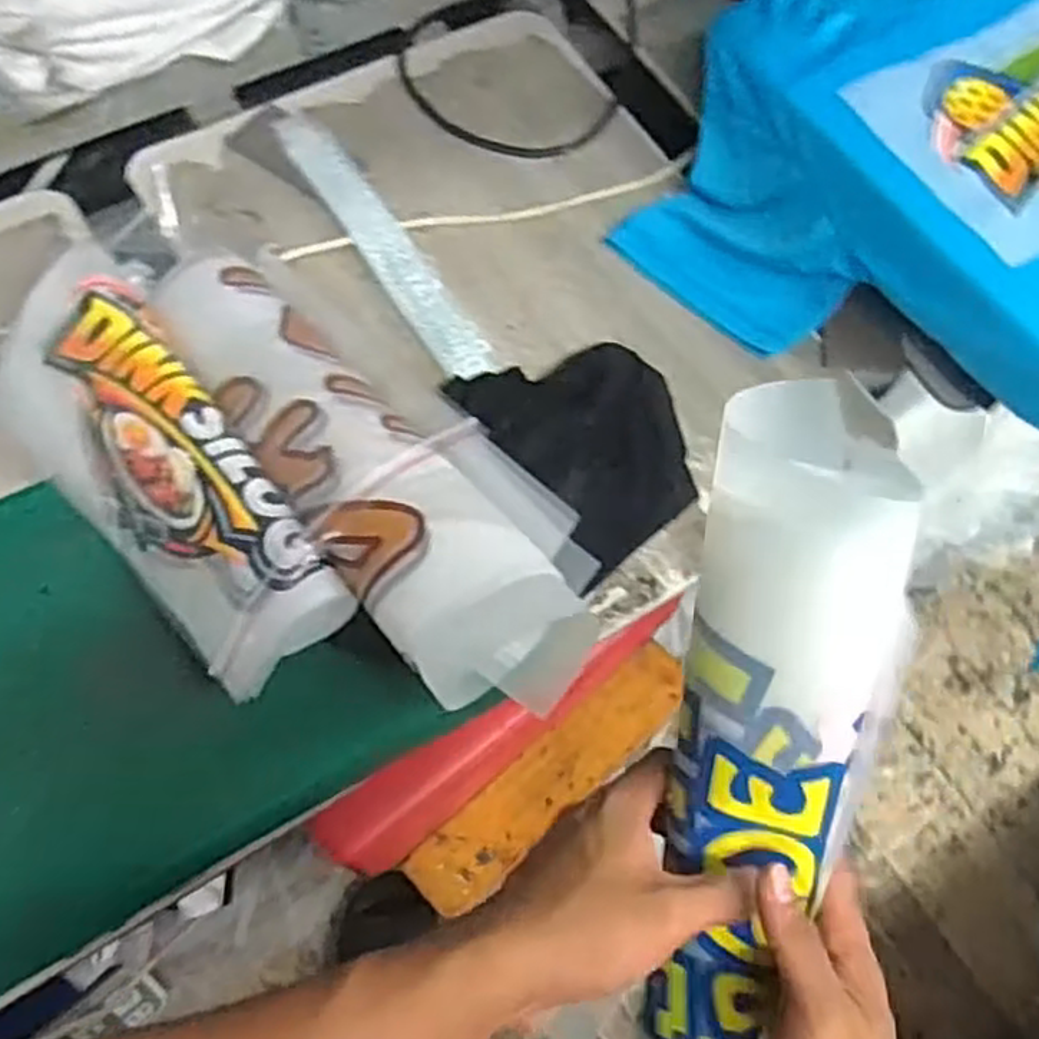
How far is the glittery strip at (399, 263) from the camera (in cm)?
77.8
